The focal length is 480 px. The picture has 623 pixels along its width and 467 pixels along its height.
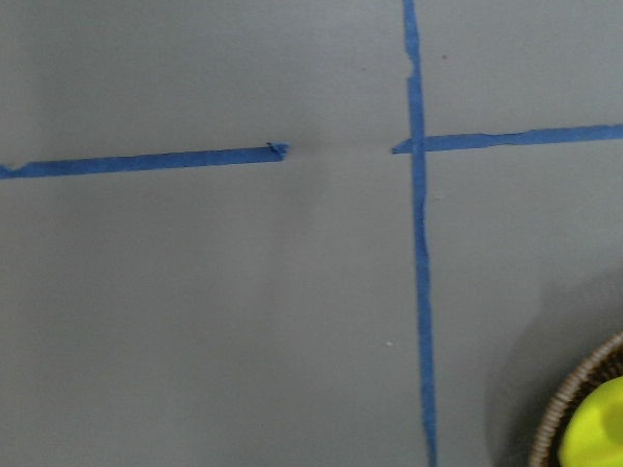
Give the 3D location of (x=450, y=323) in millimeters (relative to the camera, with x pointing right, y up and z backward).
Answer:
(95, -62, -333)

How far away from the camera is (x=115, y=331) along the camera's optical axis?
321mm

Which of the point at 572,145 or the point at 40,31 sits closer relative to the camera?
the point at 40,31

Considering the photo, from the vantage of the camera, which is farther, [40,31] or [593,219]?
[593,219]

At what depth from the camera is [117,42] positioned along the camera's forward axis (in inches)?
12.23

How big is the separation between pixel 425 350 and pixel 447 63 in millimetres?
195

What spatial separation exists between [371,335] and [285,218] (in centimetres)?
9.9

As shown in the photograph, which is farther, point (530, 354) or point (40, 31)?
point (530, 354)

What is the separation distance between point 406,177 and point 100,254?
20.9cm

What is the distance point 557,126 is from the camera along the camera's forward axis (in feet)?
1.080

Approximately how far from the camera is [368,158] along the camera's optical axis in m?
0.324

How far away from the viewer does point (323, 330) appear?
1.078 feet

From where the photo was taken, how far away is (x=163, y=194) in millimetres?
318

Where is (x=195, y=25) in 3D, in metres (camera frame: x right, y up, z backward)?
(-0.075, 0.136, -0.313)

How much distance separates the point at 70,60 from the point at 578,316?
38.2 cm

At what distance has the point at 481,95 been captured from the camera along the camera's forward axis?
0.325 meters

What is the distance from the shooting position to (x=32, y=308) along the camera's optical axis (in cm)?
31.7

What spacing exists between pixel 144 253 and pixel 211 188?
62 mm

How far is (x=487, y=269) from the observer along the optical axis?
0.332 m

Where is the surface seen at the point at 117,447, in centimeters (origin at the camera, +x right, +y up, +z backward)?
(-13.0, -14.4, -32.6)

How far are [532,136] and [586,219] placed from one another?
6.9 centimetres
